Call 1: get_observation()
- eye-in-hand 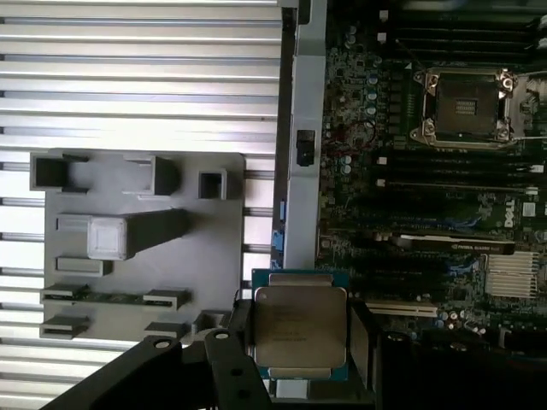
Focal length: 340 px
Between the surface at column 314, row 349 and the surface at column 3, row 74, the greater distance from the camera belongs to the surface at column 3, row 74.
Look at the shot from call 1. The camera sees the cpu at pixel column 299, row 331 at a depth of 0.156 m.
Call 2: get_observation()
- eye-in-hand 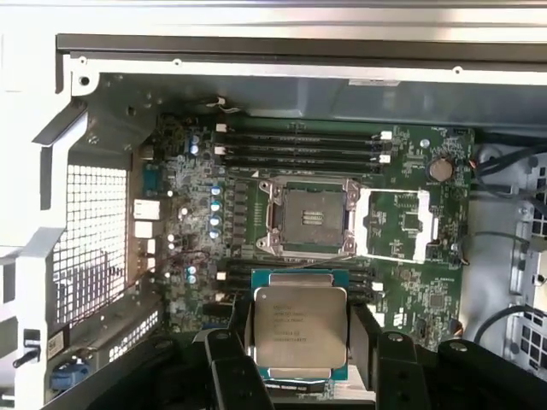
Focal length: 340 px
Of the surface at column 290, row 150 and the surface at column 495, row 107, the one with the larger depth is the surface at column 290, row 150.
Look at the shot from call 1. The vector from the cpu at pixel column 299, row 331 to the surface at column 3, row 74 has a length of 0.432 m.
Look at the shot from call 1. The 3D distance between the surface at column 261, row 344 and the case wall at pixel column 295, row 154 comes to 0.099 m.
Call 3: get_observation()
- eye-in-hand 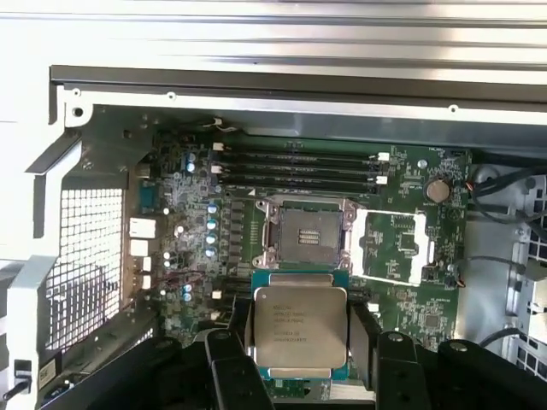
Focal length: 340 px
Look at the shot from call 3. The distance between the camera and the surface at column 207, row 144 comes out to 0.321 m.
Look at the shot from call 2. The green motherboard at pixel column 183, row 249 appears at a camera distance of 0.323 m.
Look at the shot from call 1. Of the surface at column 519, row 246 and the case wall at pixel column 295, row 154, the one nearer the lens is the case wall at pixel column 295, row 154.
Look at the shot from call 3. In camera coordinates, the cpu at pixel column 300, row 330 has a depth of 0.156 m.
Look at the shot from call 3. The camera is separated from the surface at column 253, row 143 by 0.318 m.
